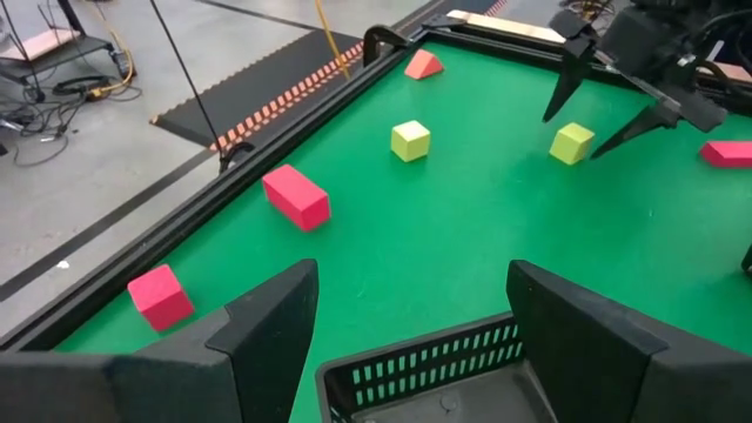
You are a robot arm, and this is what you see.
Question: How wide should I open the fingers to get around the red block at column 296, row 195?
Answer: About 3.8cm

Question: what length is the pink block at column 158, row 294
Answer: About 4.2cm

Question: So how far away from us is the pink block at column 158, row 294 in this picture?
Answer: About 26.9cm

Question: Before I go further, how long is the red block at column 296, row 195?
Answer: About 7.0cm

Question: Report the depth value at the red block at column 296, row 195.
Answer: About 34.1cm

